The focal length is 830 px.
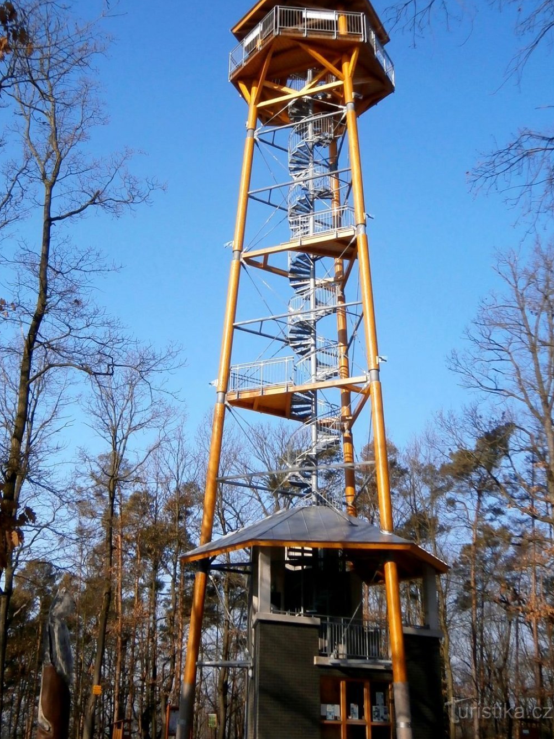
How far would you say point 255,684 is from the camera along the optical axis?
54.5 ft

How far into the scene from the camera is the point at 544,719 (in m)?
39.2

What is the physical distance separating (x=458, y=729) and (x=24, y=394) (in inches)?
1691

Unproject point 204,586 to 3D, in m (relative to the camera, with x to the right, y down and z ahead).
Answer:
(-1.70, 5.08, 19.55)

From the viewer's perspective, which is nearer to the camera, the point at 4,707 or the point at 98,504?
the point at 98,504

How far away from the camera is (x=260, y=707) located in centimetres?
1634

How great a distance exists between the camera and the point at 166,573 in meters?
36.5

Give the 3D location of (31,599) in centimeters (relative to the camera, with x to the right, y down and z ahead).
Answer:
(-1123, 1053, 3823)

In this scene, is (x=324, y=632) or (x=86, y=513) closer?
(x=324, y=632)

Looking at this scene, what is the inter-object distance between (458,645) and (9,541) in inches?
1631

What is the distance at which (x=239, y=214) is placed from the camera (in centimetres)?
2194

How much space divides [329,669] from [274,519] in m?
3.67

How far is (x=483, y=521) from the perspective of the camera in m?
35.3

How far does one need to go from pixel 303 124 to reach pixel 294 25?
266 centimetres

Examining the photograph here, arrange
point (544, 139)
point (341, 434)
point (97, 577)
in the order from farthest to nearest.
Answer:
point (97, 577)
point (341, 434)
point (544, 139)

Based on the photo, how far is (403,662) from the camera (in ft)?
56.6

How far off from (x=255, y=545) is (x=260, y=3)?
585 inches

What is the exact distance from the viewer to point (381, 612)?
127 feet

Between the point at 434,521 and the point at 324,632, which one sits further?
the point at 434,521

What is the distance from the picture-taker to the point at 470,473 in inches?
1366

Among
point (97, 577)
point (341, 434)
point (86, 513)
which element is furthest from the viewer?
point (97, 577)

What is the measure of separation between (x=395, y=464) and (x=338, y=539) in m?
22.2

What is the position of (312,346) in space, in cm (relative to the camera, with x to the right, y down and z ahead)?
(90, -59, 2126)
